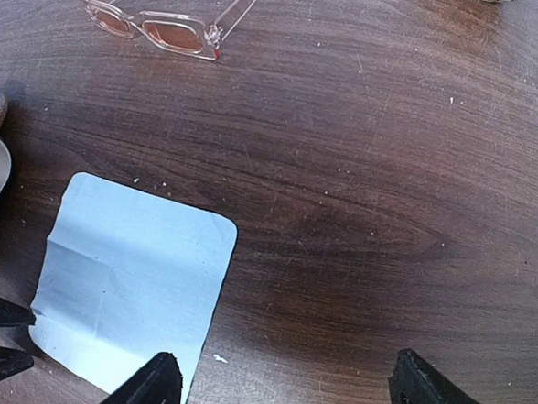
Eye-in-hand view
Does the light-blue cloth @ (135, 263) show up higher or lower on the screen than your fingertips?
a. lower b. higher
b
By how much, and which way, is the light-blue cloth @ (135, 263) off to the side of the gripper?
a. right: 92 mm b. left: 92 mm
b
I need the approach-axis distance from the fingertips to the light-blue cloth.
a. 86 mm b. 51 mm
a
